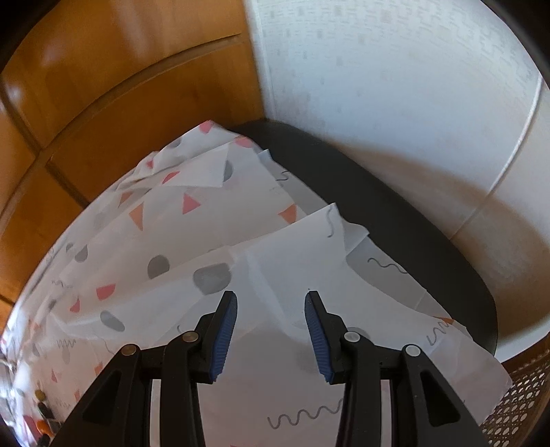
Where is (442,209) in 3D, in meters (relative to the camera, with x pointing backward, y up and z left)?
(-0.195, 0.038, -0.212)

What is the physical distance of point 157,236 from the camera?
0.744 ft

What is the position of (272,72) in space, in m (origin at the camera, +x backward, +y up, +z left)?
(-0.286, 0.296, -0.004)

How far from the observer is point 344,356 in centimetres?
6.8

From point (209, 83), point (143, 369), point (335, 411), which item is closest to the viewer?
point (143, 369)

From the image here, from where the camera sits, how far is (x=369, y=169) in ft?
0.885

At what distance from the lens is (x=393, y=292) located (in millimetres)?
172

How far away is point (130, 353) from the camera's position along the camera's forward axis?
60mm

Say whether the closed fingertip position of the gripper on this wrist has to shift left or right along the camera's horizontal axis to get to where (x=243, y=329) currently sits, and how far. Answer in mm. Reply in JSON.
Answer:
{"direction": "left", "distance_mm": 24}

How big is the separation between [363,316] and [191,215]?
208mm

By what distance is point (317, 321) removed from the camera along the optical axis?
89 mm

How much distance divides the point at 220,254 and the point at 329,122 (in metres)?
0.258

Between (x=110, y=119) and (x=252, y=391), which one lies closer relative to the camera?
(x=252, y=391)

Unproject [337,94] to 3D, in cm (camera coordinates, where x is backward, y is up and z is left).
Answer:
(-22.6, 19.8, -9.1)

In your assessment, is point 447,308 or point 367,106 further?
point 367,106

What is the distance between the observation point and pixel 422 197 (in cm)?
21.6

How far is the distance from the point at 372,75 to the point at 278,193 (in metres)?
0.186

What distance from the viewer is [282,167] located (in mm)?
266

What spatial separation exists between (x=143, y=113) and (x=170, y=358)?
33.7cm

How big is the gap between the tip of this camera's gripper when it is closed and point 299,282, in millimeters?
28

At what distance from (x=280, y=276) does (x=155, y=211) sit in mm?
180

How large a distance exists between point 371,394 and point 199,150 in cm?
27.8

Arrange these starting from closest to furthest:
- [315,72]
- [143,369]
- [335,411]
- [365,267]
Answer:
[143,369] < [335,411] < [365,267] < [315,72]

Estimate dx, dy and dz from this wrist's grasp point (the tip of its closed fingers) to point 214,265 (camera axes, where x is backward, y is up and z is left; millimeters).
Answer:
(-19, 19, 41)

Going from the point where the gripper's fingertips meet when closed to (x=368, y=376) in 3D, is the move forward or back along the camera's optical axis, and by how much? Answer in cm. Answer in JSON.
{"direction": "back", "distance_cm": 7.6}

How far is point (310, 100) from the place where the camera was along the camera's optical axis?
0.903ft

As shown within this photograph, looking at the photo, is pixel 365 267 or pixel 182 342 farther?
pixel 365 267
